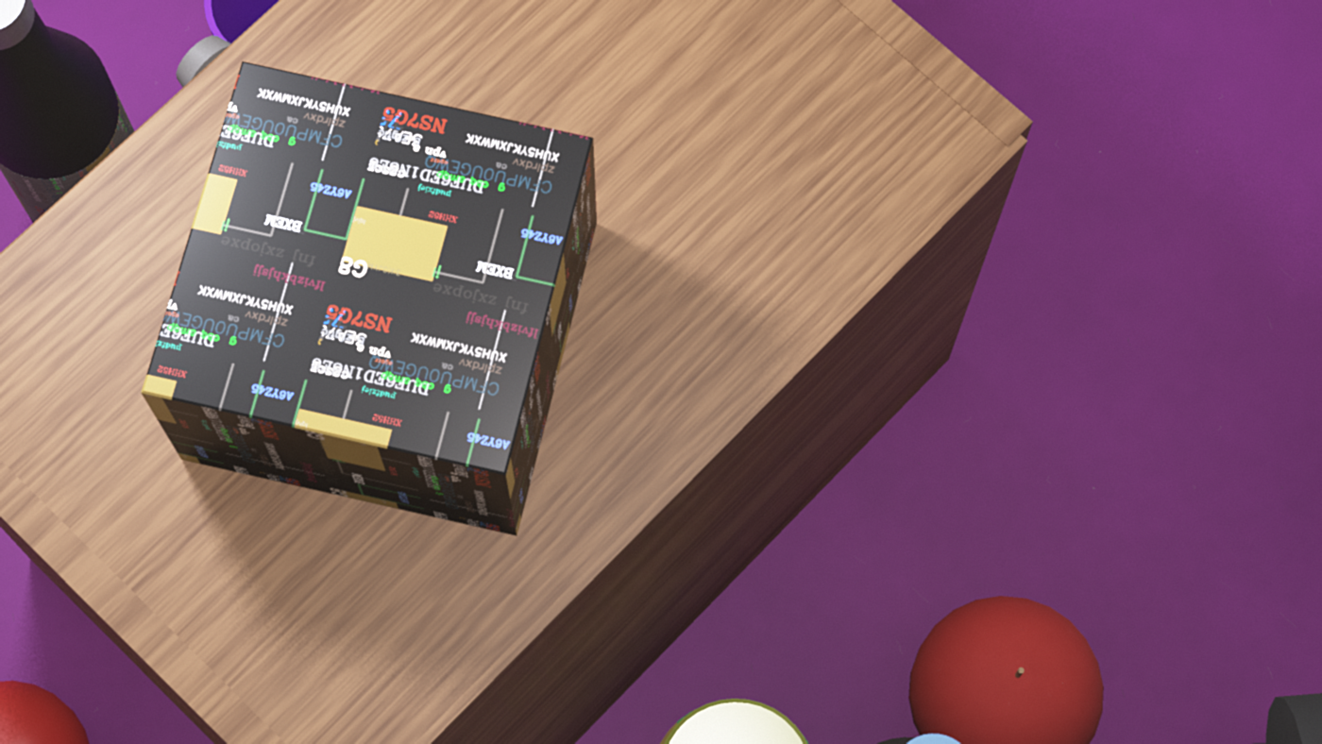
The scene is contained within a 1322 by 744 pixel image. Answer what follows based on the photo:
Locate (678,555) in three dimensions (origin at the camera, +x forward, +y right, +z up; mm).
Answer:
(1039, 7, -72)

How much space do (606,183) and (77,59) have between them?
263 mm

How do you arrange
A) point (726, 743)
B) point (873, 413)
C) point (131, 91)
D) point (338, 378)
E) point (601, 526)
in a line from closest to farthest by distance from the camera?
point (338, 378)
point (601, 526)
point (726, 743)
point (873, 413)
point (131, 91)

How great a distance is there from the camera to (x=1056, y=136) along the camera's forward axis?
50.08 inches

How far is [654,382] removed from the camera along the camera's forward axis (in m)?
0.956

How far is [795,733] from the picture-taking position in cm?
107.4

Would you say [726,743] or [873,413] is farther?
[873,413]

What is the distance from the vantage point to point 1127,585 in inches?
47.45

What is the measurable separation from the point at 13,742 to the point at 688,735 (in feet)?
0.937

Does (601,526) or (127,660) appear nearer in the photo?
(601,526)

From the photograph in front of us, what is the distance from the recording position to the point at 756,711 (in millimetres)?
1077

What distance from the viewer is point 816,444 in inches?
43.68

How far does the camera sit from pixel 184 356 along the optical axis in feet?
2.861

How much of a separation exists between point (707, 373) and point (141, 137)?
235 millimetres

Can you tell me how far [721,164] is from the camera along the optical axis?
0.982 metres

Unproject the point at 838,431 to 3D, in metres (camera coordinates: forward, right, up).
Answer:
(1.130, 0.075, -0.025)

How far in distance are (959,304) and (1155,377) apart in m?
0.141
